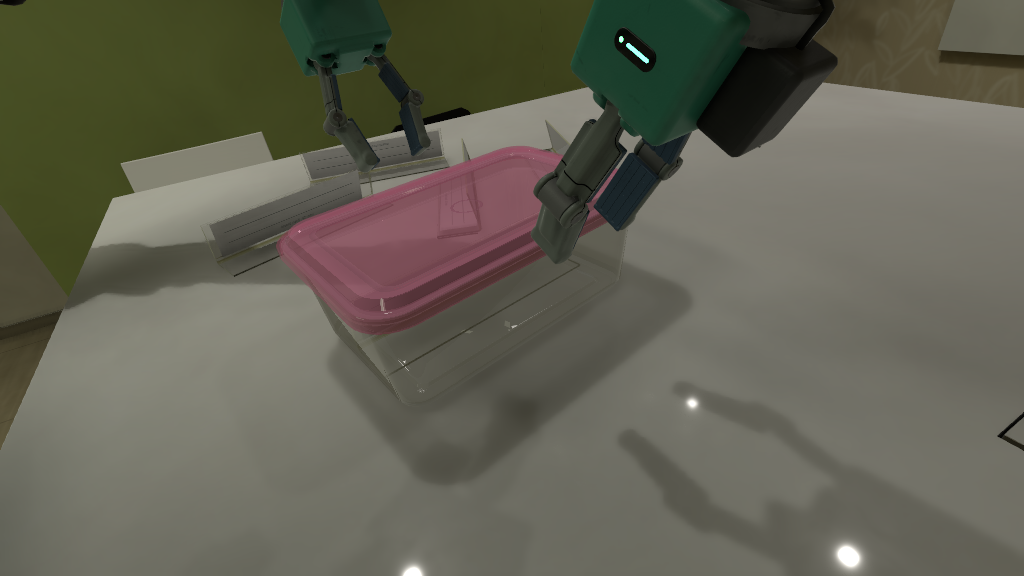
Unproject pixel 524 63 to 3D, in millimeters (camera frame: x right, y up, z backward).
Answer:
(57, 1018, -2193)

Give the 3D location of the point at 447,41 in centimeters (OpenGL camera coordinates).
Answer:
(-26.5, 101.3, -198.8)

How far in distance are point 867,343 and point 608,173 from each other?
0.831 ft

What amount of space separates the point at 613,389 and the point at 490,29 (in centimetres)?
209.2

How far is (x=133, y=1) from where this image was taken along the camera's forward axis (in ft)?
4.877

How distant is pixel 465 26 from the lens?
199.7cm

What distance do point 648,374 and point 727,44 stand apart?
225mm

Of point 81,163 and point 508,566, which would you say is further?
point 81,163

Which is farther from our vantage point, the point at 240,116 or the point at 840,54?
the point at 840,54

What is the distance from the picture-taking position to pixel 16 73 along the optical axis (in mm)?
1434

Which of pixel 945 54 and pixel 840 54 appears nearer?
pixel 945 54

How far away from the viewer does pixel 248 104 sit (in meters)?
1.750

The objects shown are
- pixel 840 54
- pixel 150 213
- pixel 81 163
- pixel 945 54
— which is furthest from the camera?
pixel 840 54

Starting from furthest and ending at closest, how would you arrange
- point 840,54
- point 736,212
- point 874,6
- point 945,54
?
point 840,54
point 874,6
point 945,54
point 736,212

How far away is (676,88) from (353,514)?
0.257m

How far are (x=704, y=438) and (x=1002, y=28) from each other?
260.6cm

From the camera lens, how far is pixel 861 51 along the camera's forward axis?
2320 millimetres

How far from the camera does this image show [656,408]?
0.303 meters

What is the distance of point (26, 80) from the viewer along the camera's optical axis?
145.0 centimetres

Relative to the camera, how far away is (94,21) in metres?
1.465

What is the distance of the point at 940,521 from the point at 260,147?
1.806 m

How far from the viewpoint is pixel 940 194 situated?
0.502 meters

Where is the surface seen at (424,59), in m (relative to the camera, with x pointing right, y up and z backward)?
(-0.357, 0.933, -1.976)
